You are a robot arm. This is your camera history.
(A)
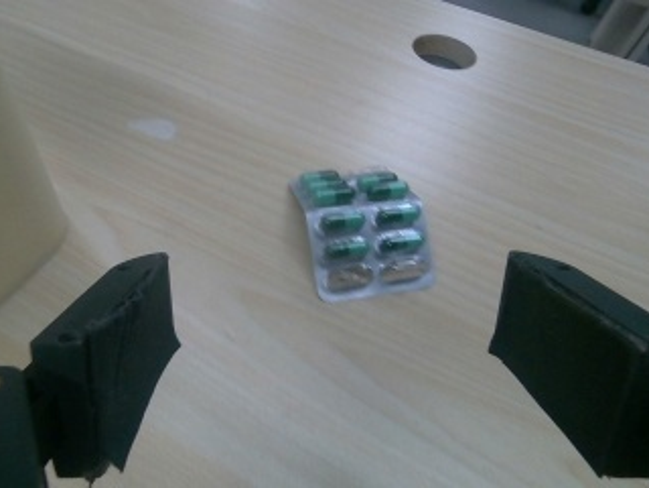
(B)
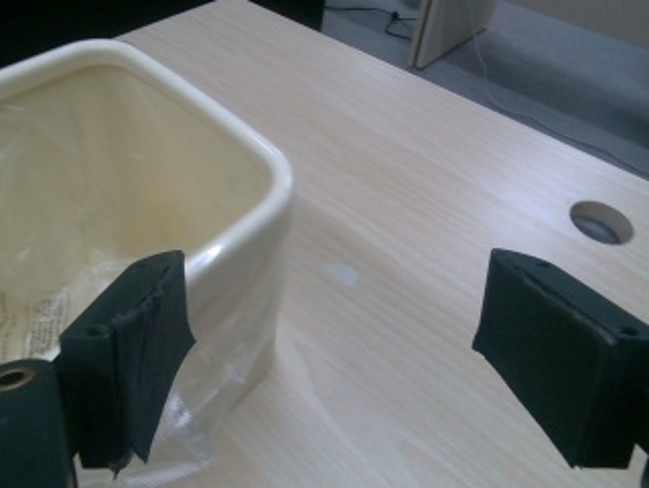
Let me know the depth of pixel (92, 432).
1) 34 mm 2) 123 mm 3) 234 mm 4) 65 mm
4
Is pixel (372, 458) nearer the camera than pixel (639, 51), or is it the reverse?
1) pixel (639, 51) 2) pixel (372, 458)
2
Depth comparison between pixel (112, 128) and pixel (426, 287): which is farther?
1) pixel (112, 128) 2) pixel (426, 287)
2
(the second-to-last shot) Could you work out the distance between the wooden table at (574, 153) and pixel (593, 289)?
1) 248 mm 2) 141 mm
1
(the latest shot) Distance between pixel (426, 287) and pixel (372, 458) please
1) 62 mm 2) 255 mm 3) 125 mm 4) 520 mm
3
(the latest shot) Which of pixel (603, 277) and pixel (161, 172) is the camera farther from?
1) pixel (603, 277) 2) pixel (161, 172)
1
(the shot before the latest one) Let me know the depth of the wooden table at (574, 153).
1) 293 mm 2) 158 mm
1
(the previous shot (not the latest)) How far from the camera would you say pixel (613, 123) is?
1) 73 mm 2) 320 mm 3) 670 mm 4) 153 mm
2
